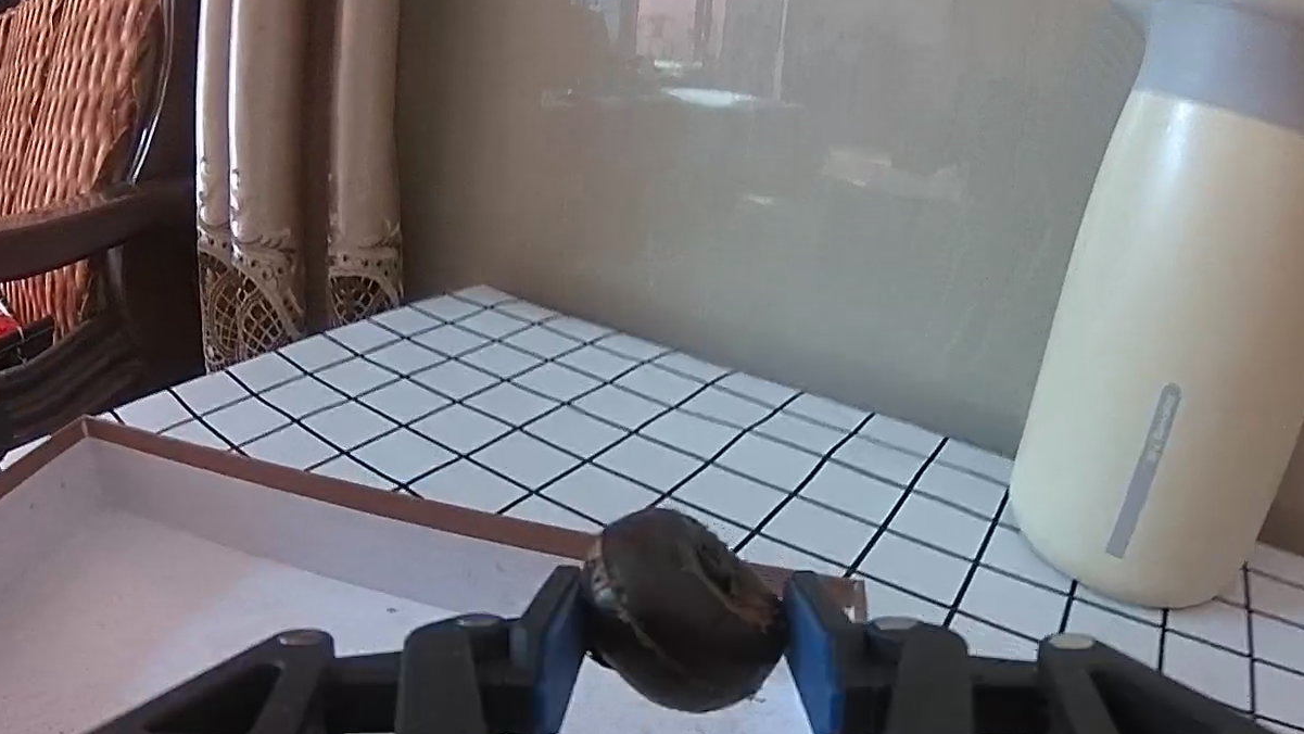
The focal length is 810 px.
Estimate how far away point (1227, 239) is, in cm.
26.4
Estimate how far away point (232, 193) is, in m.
0.58
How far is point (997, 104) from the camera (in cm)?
41.9
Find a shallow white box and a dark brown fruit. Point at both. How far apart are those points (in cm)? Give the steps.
Shallow white box: at (165, 561), depth ≈ 27.9 cm
Dark brown fruit: at (683, 616), depth ≈ 12.6 cm
Gap across the image ≈ 21.9 cm
Depth gap = 27.9 - 12.6 = 15.3 cm
Straight-line distance = √(gap across the image² + depth gap²) = √(21.9² + 15.3²) = 26.7 cm
